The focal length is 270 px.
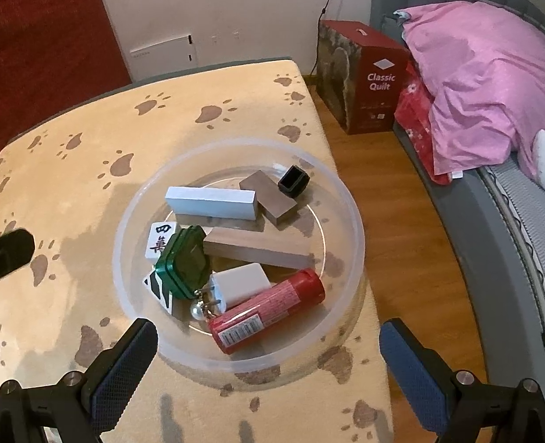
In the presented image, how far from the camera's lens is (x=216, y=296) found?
200 millimetres

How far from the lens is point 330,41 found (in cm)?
120.4

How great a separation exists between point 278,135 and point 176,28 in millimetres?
1514

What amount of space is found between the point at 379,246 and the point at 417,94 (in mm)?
796

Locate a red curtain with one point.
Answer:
(5, 43)

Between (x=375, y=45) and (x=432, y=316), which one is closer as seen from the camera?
(x=432, y=316)

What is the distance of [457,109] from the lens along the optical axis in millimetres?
813

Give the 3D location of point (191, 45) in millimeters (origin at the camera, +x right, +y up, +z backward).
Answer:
(-489, 1097, -1360)

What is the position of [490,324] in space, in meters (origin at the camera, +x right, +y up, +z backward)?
(0.814, -0.359, -0.709)

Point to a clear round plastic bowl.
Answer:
(350, 214)

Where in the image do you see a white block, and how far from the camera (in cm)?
(212, 202), 25.1 cm

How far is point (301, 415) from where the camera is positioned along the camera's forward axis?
0.175 m

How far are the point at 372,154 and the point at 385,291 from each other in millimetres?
718

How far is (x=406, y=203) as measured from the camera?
1120 mm

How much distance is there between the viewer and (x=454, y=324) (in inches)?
31.93

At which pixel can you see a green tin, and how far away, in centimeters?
(185, 262), 20.2 centimeters

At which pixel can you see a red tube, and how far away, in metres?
(269, 311), 0.189 metres

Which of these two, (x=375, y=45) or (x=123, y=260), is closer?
(x=123, y=260)

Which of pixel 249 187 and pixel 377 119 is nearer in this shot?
pixel 249 187

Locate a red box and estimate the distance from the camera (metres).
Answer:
(370, 78), 1.105 metres

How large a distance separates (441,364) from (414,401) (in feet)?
0.052

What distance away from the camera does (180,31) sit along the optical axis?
1.273 meters

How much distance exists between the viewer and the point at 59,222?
28.4cm
